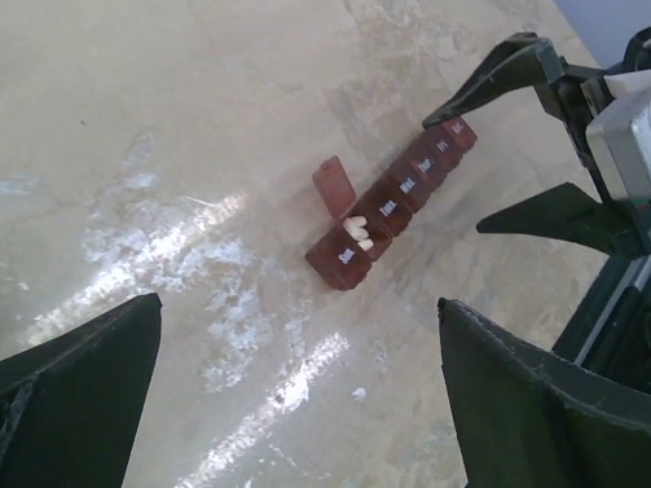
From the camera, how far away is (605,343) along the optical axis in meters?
0.478

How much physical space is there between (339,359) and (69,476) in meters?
0.263

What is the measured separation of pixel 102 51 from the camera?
328mm

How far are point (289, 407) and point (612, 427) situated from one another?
28.1cm

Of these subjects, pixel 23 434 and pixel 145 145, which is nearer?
pixel 23 434

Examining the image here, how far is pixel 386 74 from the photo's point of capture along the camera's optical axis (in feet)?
1.445

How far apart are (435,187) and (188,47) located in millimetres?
215

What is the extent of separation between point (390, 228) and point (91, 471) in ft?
0.946

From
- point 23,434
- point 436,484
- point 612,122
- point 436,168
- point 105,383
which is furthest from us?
point 436,168

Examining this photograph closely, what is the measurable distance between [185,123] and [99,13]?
9.4 centimetres

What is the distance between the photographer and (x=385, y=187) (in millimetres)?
378

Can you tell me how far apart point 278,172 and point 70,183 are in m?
0.137

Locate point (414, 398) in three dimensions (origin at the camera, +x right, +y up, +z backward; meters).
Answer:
(0.065, -0.112, -0.370)

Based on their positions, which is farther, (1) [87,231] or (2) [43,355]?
(1) [87,231]

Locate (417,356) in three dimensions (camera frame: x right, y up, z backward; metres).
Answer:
(0.069, -0.084, -0.381)

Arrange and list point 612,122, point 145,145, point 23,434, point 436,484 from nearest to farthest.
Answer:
1. point 23,434
2. point 612,122
3. point 145,145
4. point 436,484

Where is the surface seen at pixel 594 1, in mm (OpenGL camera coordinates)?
(338, 303, -616)

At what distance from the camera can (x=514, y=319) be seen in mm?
437

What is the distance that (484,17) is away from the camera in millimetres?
529

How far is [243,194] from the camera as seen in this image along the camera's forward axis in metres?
0.348

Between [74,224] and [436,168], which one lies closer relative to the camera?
[74,224]

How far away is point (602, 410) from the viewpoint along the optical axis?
72 mm

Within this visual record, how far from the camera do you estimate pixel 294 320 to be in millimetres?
342
